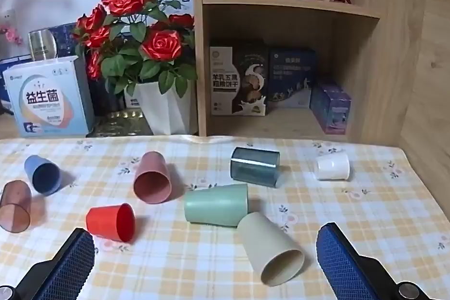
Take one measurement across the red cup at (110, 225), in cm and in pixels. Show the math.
Actual size ≈ 5.3 cm
Edge pixels: (108, 206), (112, 239)
Size in pixels = √((112 − 108)² + (239 − 206)²) = 33 px
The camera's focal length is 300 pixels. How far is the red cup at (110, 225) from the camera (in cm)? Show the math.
Depth = focal length × actual size ÷ size in pixels = 300 × 5.3 ÷ 33 = 48.2 cm
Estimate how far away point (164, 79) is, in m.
0.618
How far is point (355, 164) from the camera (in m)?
0.656
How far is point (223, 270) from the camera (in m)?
0.428
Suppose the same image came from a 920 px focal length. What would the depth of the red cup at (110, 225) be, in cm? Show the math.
Depth = focal length × actual size ÷ size in pixels = 920 × 5.3 ÷ 33 = 147.8 cm
